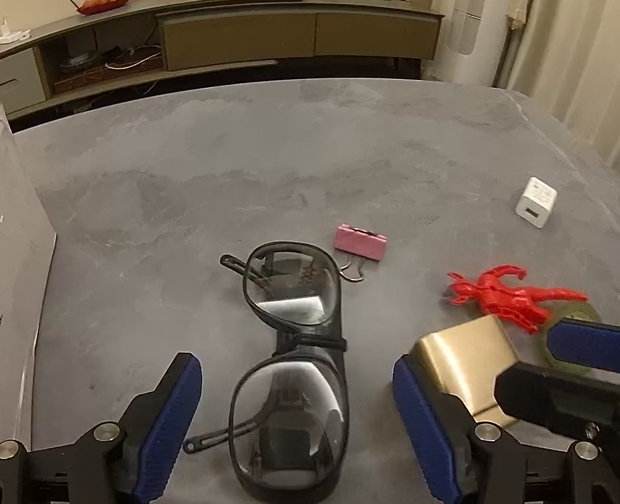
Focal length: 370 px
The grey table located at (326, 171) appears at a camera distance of 299 millimetres.
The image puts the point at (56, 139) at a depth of 330 millimetres.
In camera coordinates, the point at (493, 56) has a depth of 1431 millimetres.
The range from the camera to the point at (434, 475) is 72 millimetres.
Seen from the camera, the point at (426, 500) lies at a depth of 137 millimetres.
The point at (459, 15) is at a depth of 1296 millimetres.
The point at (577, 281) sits 238 millimetres from the camera.
